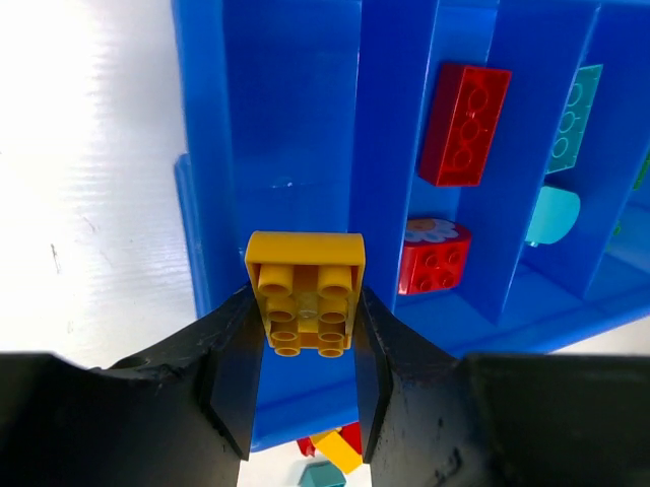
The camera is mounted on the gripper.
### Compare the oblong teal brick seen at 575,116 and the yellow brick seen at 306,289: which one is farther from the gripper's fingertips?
The oblong teal brick.

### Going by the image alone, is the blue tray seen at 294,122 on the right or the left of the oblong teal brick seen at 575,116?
Left.

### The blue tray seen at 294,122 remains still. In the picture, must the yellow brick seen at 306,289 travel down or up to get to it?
Up.

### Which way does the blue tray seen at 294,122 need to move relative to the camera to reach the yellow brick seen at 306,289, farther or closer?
Closer.

